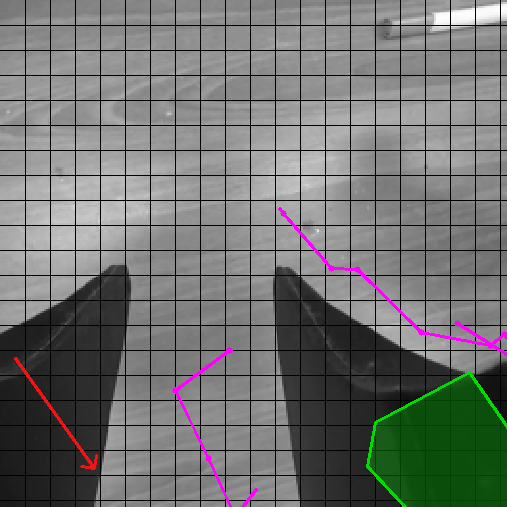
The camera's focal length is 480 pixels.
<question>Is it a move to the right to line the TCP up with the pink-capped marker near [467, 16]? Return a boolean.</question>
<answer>True</answer>
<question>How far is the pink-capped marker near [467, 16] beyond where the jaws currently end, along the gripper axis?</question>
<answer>8.6 inches</answer>
